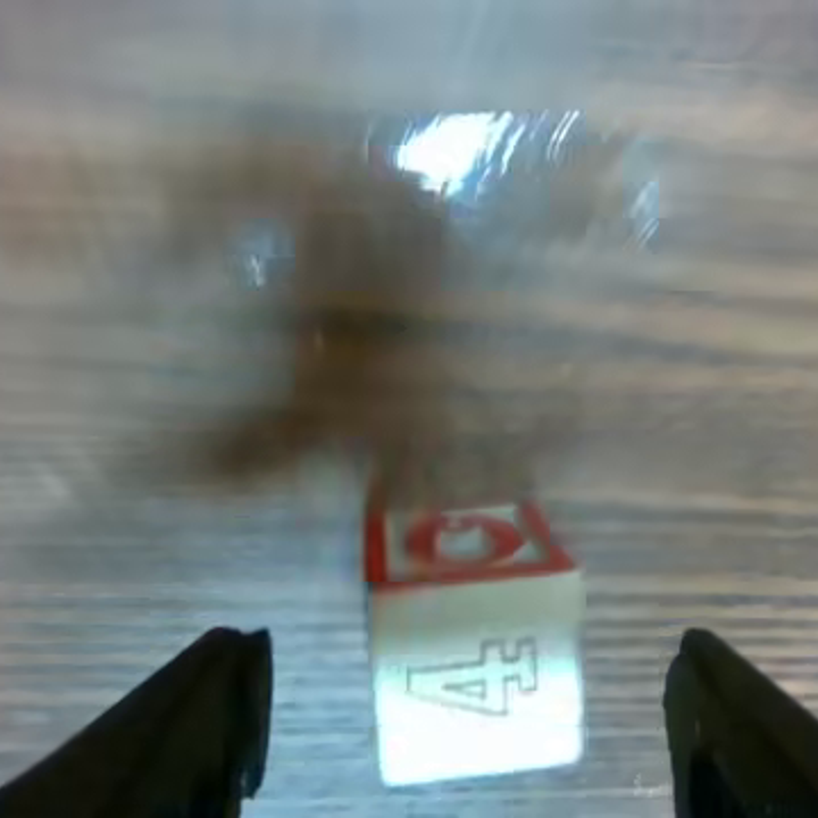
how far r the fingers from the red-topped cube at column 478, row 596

About 1.1 centimetres

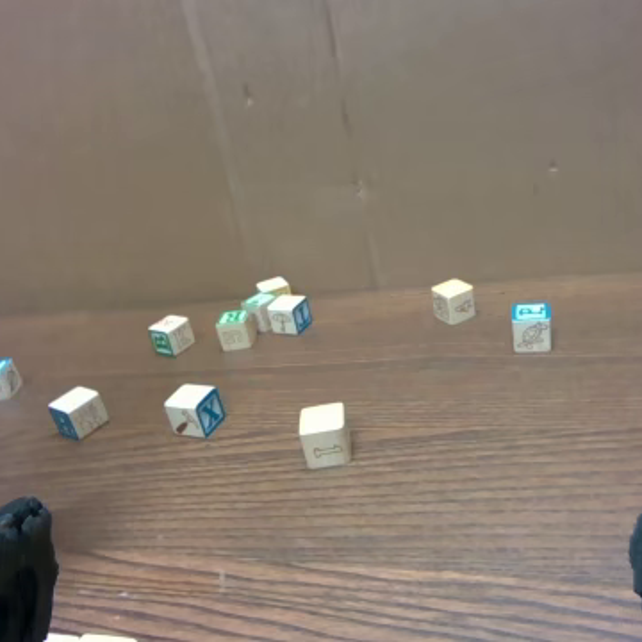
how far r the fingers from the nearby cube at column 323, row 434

About 29.7 centimetres

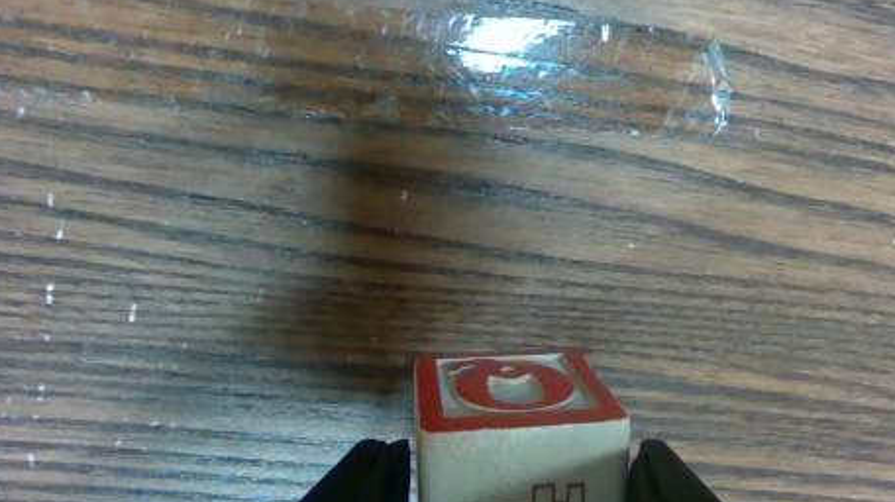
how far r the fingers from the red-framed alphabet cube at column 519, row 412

About 1.6 centimetres

